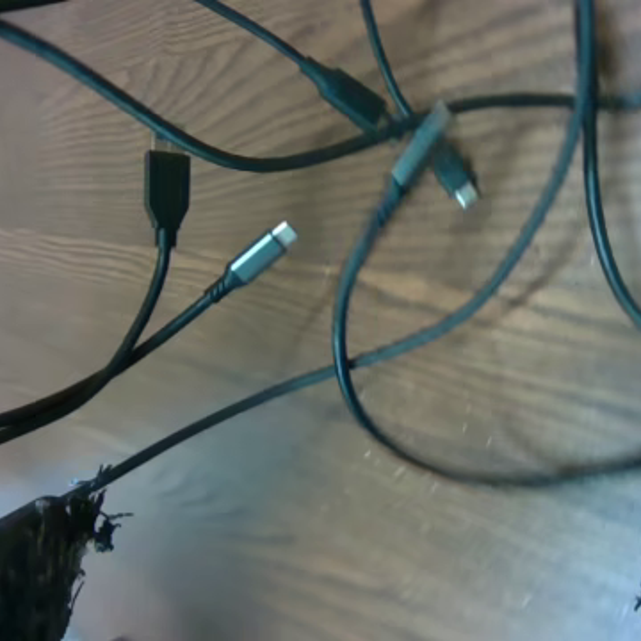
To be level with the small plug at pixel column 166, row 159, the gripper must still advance 140 millimetres.
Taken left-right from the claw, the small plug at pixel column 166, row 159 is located 75 millimetres left.
